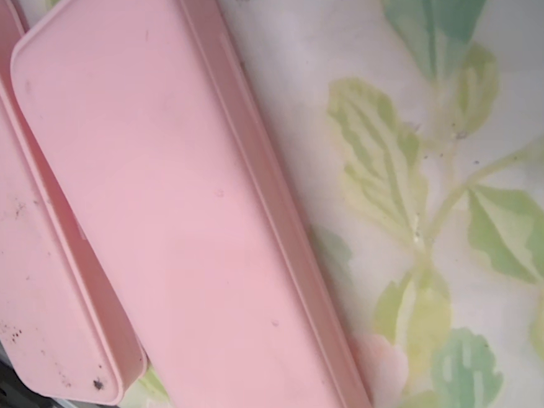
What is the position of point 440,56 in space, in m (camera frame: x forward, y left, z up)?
(0.136, -0.050, 0.041)

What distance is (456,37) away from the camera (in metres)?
0.133

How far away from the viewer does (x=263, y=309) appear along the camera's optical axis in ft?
0.504

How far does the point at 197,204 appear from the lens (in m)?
0.148

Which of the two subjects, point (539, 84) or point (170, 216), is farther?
point (170, 216)

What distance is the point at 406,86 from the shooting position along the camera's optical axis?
0.467ft

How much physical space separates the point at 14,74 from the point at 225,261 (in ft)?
0.356

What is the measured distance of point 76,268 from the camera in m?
0.188

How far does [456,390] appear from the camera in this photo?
171 millimetres

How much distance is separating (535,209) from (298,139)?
0.080 meters

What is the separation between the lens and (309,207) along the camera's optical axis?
0.554 feet

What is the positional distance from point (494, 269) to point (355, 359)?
6.8cm

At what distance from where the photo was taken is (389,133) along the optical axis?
149mm

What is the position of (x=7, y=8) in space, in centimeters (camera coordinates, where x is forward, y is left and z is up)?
(17.9, 11.6, 7.9)

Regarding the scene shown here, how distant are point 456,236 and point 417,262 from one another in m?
0.016

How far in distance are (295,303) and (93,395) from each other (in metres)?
0.139

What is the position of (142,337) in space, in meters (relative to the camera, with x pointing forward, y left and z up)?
(0.185, 0.061, -0.058)

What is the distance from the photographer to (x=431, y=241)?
0.510 ft

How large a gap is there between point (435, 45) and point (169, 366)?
158mm
